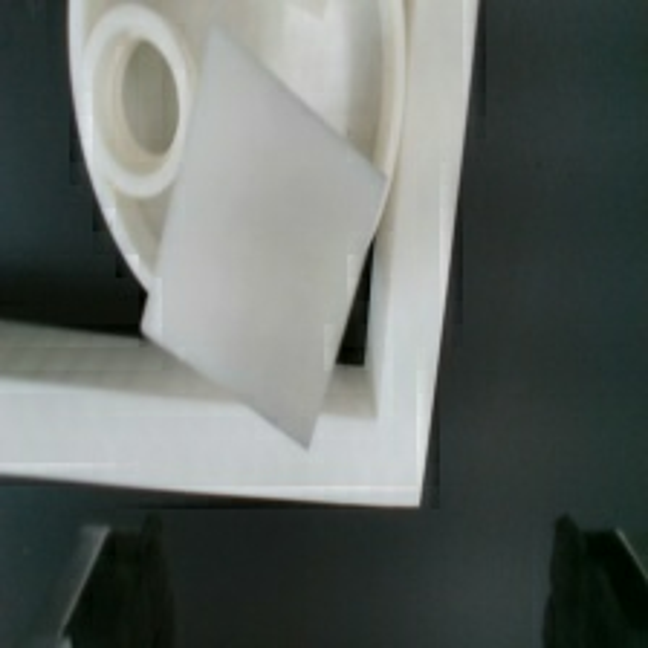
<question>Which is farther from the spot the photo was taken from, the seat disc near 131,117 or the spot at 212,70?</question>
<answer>the seat disc near 131,117</answer>
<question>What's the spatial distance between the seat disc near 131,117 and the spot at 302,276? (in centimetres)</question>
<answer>10.3 cm</answer>
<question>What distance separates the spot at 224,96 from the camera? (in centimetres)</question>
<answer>8.3 cm</answer>
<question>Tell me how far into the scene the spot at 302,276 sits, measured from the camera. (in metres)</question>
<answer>0.090 m</answer>
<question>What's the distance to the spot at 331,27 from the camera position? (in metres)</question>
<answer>0.164 m</answer>
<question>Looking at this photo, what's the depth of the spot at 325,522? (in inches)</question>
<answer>8.2 in</answer>
